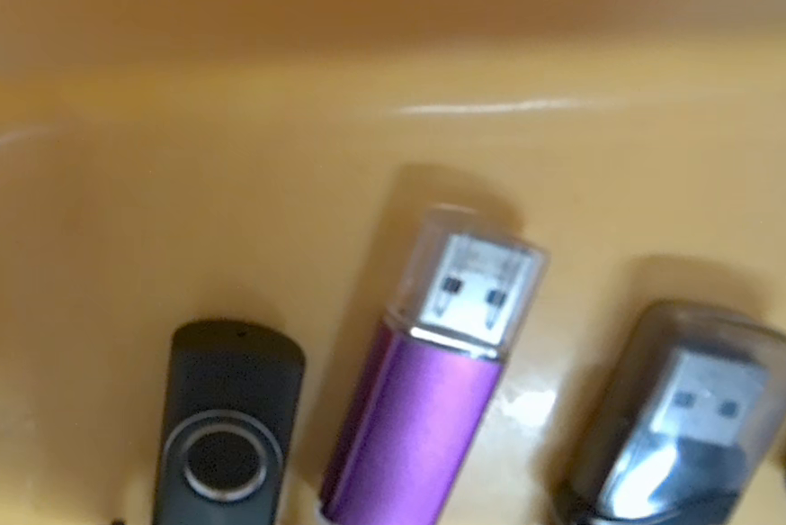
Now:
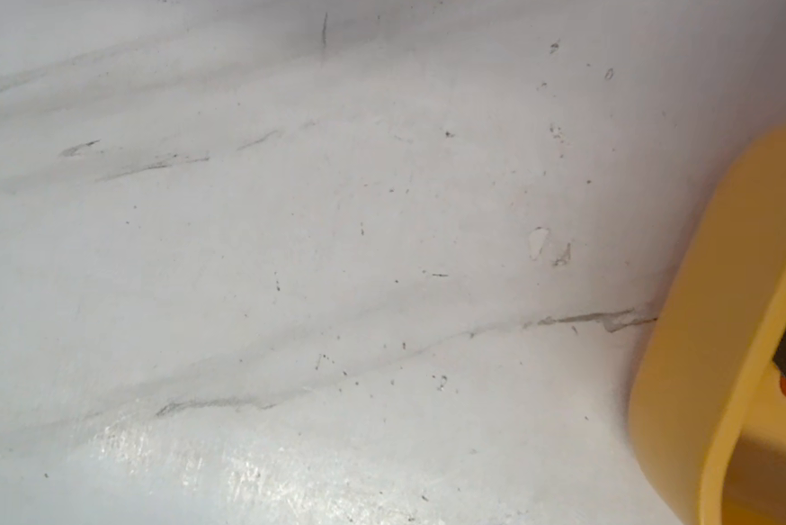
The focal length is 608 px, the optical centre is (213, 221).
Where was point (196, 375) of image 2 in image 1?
out of view
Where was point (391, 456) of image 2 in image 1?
out of view
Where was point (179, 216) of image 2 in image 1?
out of view
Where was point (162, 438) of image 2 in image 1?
out of view
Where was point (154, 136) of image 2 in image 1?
out of view
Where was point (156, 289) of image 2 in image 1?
out of view
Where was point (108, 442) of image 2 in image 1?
out of view
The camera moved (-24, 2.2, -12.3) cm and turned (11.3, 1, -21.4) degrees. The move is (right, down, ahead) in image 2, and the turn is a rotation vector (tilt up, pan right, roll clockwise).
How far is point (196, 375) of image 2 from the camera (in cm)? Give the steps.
Same point in image 1: out of view, so can't triangulate
Estimated depth ~ 25.1 cm
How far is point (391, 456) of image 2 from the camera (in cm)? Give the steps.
Same point in image 1: out of view, so can't triangulate
Estimated depth ~ 24.3 cm
